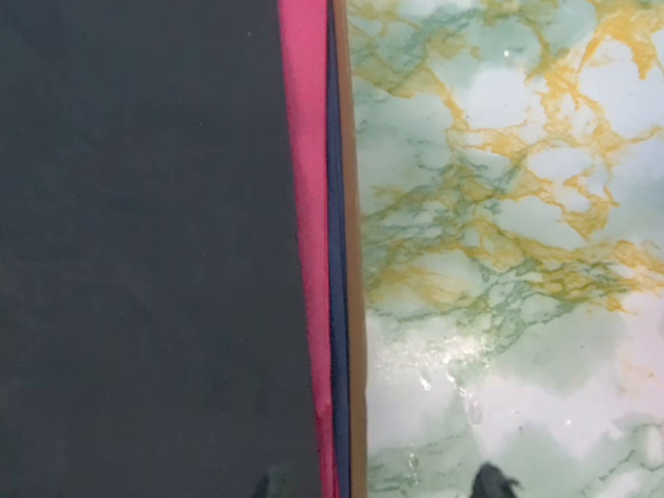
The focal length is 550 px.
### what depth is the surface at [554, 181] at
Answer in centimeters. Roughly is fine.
20

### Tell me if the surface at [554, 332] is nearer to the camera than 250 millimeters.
Yes

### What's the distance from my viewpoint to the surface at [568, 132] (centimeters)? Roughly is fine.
20

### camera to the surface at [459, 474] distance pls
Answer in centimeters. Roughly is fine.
19

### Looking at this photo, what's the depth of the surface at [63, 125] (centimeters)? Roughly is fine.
14

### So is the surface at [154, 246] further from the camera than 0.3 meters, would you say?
No

